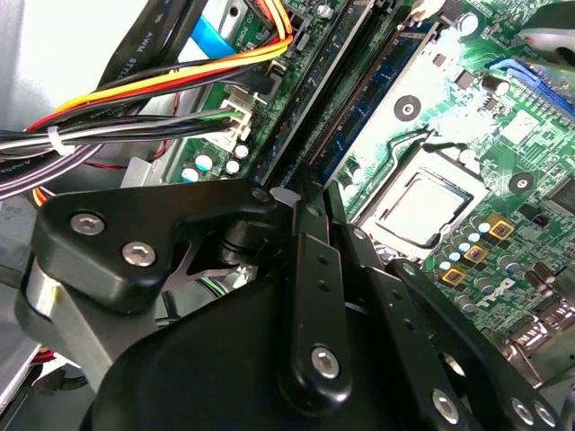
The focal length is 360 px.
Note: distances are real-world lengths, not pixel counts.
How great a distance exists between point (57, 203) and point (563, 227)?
23.3 centimetres

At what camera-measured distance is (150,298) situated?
72mm

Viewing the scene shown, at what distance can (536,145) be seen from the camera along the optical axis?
0.552 feet

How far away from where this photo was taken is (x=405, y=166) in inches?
6.68

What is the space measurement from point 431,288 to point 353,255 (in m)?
0.027

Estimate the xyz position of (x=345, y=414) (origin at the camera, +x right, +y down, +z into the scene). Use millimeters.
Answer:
(11, 37, 64)

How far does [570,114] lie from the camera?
153mm

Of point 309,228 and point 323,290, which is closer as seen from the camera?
point 323,290

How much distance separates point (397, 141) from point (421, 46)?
45 millimetres

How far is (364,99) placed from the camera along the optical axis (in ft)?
0.496

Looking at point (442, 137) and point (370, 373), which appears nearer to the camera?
point (370, 373)

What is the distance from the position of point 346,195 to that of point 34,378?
0.546 ft

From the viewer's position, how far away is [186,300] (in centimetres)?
23.0

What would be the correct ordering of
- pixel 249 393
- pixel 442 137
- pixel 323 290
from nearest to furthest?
pixel 249 393 → pixel 323 290 → pixel 442 137

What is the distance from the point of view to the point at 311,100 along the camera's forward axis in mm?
131

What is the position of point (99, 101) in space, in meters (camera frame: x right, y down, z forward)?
(-0.056, -0.034, 0.106)

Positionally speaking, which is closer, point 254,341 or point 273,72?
point 254,341

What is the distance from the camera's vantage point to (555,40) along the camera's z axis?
4.36 inches

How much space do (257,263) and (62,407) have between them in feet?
0.589

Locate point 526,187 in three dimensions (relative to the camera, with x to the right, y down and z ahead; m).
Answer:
(0.122, -0.013, 0.179)

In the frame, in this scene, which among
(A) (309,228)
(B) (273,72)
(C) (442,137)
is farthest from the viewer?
(C) (442,137)

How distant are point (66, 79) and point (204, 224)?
12.7 cm

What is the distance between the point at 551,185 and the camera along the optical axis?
0.589 feet
